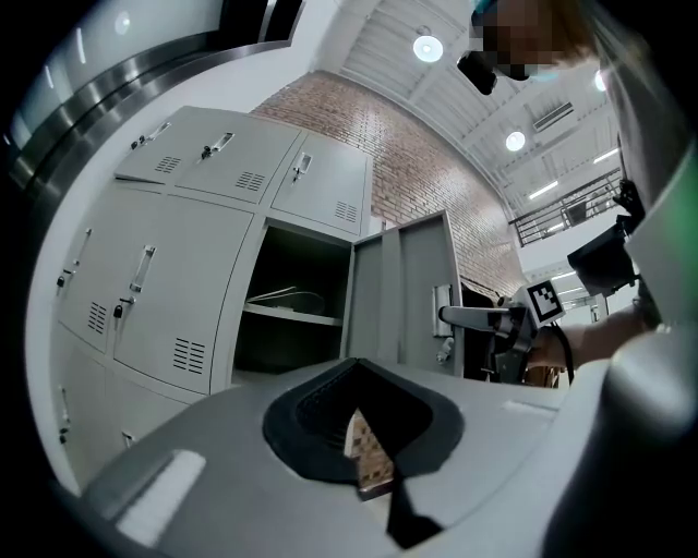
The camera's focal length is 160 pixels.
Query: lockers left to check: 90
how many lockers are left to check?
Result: 90 lockers
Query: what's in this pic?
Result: A fisheye view of a bank of grey metal lockers with one door open, a gripper holding an object in front, and a person at the upper right.
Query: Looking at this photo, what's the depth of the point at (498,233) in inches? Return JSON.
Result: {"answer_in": 91.6}
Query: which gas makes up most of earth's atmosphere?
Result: Nitrogen
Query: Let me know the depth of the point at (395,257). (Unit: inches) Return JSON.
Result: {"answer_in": 13.9}
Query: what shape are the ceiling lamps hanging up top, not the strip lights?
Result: They look round.
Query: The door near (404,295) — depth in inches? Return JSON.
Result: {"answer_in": 12.7}
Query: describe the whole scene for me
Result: A wide fisheye view shows grey metal lockers in a room with a brick wall and a high white ceiling with lights. One locker stands open, with a shelf inside. A person is at the right, near a second gripper-like device, and another gripper is in the foreground.
